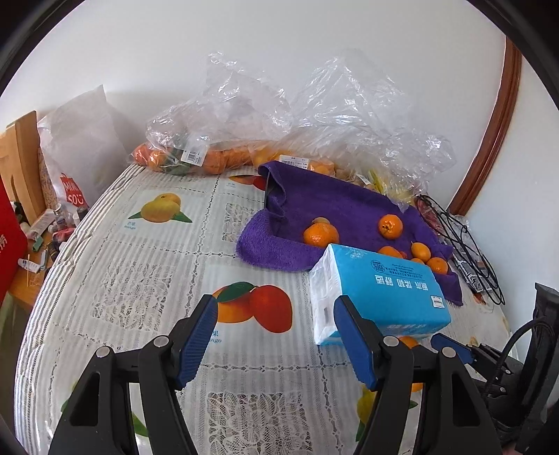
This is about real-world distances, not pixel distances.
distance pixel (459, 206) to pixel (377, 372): 833mm
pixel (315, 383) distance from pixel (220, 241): 181mm
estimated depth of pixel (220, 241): 244mm
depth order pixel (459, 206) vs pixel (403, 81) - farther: pixel (459, 206)
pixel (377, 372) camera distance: 61mm
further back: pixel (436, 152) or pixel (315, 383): pixel (436, 152)
